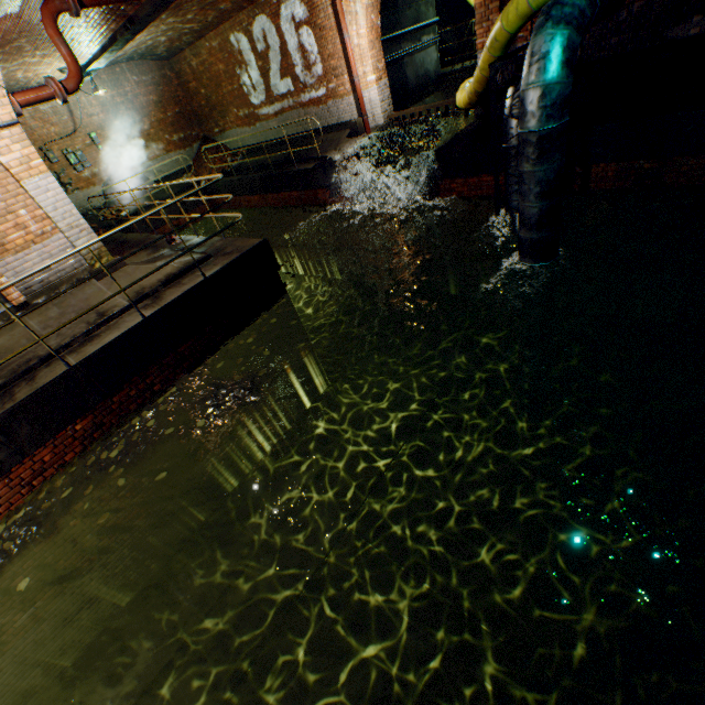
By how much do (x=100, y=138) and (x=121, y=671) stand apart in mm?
17624

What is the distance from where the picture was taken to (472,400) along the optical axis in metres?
9.21

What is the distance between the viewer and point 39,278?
6426 mm

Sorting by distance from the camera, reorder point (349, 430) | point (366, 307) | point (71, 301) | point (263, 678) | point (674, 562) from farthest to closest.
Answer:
1. point (366, 307)
2. point (349, 430)
3. point (71, 301)
4. point (263, 678)
5. point (674, 562)

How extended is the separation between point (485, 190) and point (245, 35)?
10743 mm

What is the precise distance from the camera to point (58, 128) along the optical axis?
13.4 meters

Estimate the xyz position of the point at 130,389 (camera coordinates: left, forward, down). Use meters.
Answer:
(3.73, 5.92, 0.62)

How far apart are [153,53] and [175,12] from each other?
4845mm

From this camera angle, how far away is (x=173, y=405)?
19.2ft

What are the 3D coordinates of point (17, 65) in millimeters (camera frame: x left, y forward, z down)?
(9352, 9828, -8001)

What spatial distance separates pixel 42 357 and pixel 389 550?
6964 millimetres

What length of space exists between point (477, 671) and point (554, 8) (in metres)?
9.10

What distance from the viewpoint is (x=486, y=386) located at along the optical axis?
9.33 m

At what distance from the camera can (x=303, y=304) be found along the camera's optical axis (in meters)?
15.0

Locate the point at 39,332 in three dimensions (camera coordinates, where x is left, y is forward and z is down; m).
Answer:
(5.45, 6.13, -0.35)

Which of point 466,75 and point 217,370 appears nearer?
point 217,370

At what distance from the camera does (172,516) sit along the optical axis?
7.03 m

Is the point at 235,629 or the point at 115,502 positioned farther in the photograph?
the point at 235,629

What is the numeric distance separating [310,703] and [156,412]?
546 cm

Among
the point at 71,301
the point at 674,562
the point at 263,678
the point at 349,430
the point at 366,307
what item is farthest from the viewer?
the point at 366,307

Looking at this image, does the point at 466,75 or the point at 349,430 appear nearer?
the point at 349,430

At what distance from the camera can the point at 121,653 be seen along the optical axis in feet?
21.0

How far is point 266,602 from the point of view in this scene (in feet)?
22.3
